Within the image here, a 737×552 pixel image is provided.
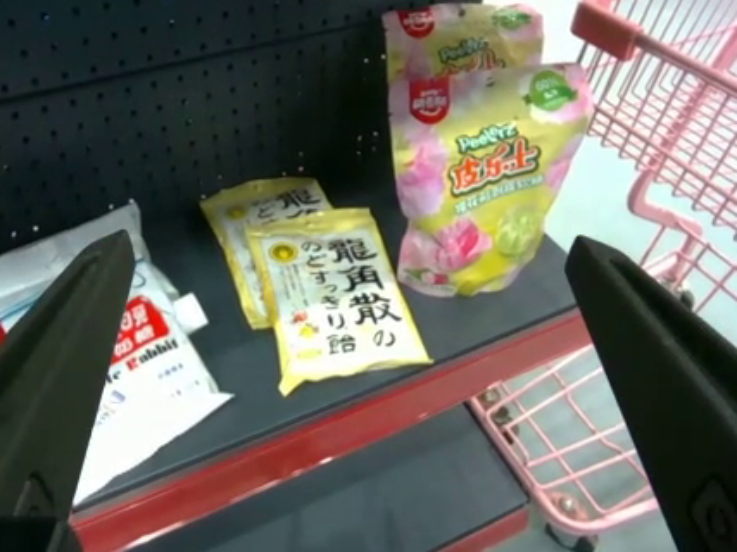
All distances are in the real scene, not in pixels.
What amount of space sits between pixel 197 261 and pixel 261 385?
159mm

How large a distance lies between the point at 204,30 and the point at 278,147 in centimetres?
14.8

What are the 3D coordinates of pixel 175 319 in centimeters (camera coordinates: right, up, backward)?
(-16.2, -3.7, -46.2)

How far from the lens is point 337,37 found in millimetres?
567

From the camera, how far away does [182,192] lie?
0.590m

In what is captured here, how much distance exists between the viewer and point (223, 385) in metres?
0.464

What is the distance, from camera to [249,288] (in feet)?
1.705

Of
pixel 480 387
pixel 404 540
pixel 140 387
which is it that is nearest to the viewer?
pixel 140 387

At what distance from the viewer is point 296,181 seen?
630mm

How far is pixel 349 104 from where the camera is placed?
622 millimetres

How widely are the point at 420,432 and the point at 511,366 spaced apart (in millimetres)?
369

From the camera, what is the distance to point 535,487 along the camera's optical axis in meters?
0.830

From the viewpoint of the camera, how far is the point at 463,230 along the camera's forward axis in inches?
19.93

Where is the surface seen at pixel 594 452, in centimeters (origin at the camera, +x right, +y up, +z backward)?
(37.4, -29.7, -99.2)

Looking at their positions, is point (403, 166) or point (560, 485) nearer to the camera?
point (403, 166)

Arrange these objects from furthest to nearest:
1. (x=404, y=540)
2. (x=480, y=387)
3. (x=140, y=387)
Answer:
(x=404, y=540)
(x=480, y=387)
(x=140, y=387)

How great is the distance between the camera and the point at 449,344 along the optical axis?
1.697ft

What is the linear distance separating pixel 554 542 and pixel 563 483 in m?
0.092

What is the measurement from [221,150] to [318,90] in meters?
0.119

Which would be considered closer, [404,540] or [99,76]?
[99,76]

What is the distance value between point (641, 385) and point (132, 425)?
393mm

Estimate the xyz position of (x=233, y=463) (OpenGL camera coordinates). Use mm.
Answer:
(-106, -147, -435)
